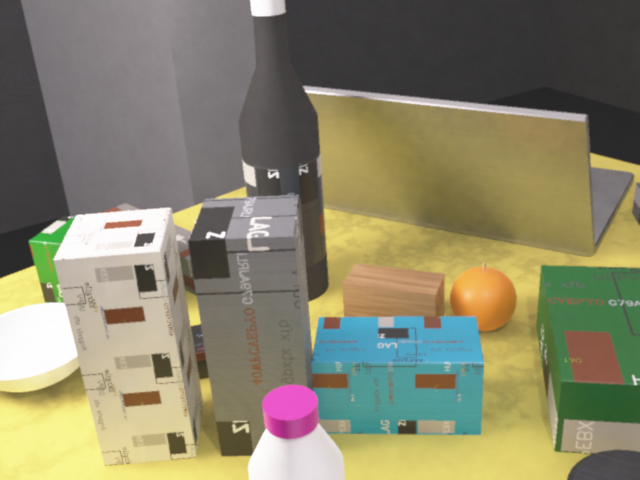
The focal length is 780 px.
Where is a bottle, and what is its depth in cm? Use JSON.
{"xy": [284, 137], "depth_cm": 71.1}
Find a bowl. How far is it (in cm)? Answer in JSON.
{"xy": [35, 347], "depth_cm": 74.3}
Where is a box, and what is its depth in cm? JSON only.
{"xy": [251, 308], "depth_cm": 53.7}
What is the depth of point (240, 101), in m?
1.670
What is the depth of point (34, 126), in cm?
291.5
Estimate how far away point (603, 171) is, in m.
1.017
